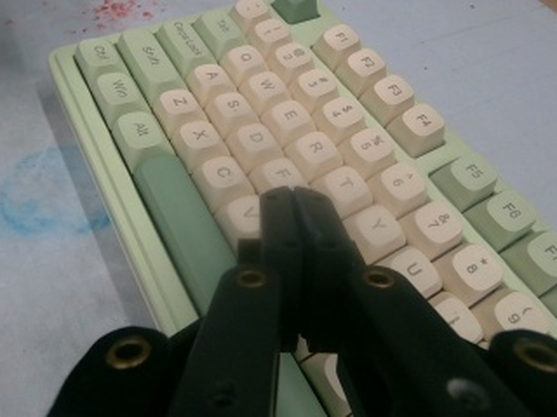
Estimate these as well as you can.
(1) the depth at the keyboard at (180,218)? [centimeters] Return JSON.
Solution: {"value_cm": 12.3}
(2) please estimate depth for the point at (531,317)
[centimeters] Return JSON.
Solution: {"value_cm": 12.0}
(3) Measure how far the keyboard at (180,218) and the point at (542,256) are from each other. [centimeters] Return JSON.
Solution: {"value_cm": 12.2}
